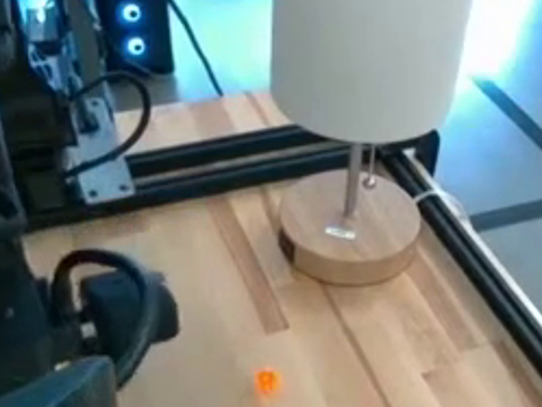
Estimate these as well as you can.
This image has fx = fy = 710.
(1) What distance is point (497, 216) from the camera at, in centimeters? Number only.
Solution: 206.7
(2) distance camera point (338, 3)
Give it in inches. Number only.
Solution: 20.1
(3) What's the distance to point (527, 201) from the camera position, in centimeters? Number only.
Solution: 212.3
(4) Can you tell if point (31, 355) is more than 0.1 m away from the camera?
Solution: yes
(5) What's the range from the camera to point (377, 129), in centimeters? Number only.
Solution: 56.1
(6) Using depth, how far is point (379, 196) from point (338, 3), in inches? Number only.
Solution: 10.2
